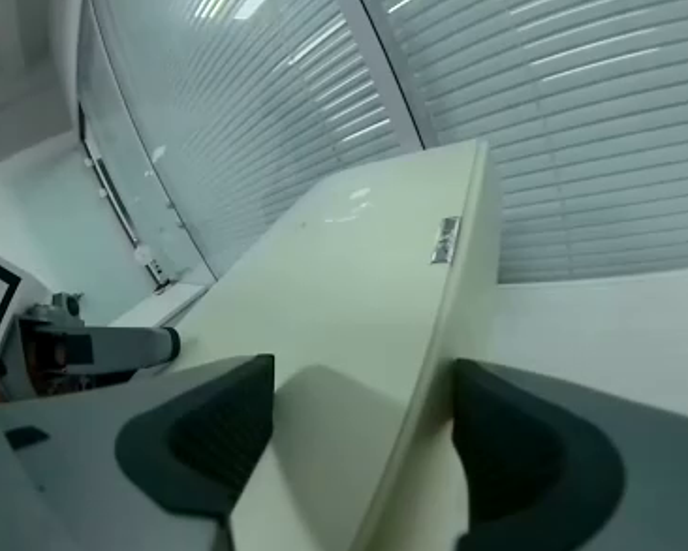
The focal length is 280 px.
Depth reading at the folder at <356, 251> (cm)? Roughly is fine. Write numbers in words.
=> thirteen centimetres
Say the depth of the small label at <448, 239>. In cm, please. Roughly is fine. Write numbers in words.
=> eleven centimetres
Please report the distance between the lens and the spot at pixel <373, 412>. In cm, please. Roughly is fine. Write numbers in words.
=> eight centimetres
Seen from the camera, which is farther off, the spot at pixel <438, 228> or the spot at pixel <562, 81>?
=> the spot at pixel <562, 81>
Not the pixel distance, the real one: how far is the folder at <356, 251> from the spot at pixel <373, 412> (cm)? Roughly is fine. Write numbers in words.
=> seven centimetres
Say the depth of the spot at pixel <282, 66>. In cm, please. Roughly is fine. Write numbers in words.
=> forty centimetres
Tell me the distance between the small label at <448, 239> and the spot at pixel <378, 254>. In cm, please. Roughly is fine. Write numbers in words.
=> three centimetres
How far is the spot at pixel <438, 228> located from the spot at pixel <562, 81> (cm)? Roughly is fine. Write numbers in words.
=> thirty centimetres
